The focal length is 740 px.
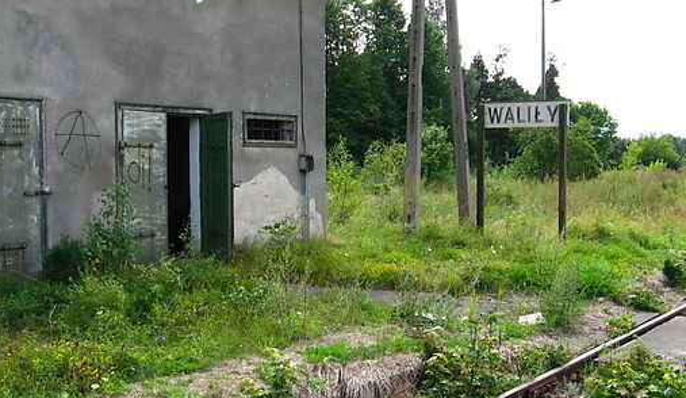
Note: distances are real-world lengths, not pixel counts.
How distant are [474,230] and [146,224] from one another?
6.58 meters

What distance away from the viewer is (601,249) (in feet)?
44.6

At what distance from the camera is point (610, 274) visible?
11.6 meters

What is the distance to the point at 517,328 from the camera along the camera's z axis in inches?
341

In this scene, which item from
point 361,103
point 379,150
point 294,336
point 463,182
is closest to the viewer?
point 294,336

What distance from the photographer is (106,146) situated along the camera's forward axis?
1158 cm

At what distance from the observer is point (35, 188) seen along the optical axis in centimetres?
1076

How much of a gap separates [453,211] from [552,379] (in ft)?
42.6

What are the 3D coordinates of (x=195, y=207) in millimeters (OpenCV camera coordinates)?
(-2563, 153, 13002)

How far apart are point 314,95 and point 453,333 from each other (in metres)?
7.48

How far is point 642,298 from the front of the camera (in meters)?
10.3

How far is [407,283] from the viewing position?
1094cm

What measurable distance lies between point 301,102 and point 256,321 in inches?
277

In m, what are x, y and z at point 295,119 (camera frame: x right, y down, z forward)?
(-0.91, -1.53, 14.35)

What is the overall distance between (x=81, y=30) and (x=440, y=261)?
6.76 metres

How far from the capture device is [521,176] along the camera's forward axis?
31.0 metres

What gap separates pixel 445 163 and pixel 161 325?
30.9 metres

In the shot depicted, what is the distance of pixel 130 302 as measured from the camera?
856 cm

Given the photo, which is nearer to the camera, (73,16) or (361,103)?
(73,16)

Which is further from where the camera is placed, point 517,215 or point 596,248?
point 517,215

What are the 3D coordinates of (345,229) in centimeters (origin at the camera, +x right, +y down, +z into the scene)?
(6, 68, 1654)

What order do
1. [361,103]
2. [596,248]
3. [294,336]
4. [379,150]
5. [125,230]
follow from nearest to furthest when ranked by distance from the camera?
[294,336], [125,230], [596,248], [379,150], [361,103]

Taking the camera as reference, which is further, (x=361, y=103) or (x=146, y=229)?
(x=361, y=103)
